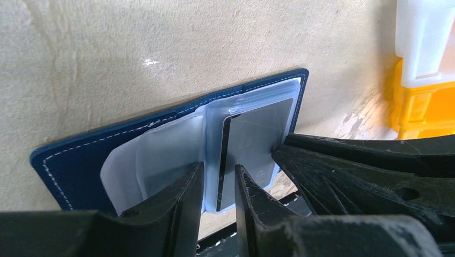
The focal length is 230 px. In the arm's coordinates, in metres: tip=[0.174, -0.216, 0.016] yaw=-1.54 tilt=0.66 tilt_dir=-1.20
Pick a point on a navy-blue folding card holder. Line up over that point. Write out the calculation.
Navy-blue folding card holder: pixel (67, 161)
Spot straight below the gripper: (217, 166)
Error right in the picture ~ -0.071 m
Error up in the picture ~ 0.039 m
Picture right, in the arm's axes = (cos(yaw), sin(yaw)) = (cos(-1.54), sin(-1.54)) = (0.031, -1.000)
Picture up, in the arm's axes = (-sin(yaw), cos(yaw)) = (1.000, 0.031)
Move = error right * picture right + error up * picture up = -0.071 * (0.031, -1.000) + 0.039 * (1.000, 0.031) = (0.037, 0.072) m
Target = tip + move = (0.174, -0.216) + (0.037, 0.072) = (0.211, -0.144) m
Length of the move = sqrt(0.037**2 + 0.072**2) = 0.081 m
Lined up before the move (within 0.02 m)? 0.081 >= 0.02, so no
